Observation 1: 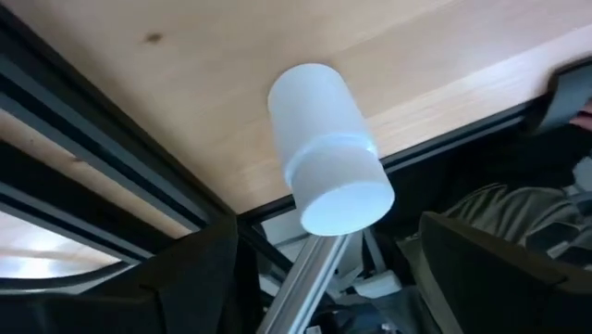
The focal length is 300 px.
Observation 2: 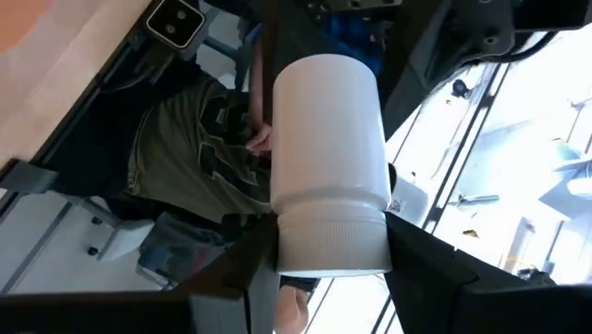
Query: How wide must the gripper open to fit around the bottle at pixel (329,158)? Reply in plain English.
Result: That'd be about 39 millimetres.
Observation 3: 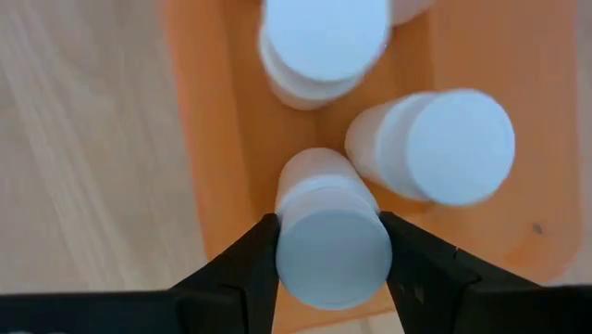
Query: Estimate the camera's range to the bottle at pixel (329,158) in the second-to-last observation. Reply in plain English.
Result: Somewhere near 92 millimetres.
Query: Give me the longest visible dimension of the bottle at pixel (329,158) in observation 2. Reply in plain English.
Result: Estimated 72 millimetres.
